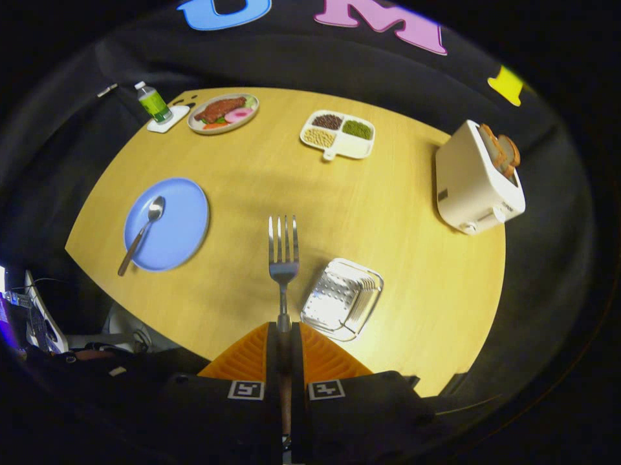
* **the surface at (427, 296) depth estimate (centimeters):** 30.3
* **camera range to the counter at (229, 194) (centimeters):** 37.6
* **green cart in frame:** 0
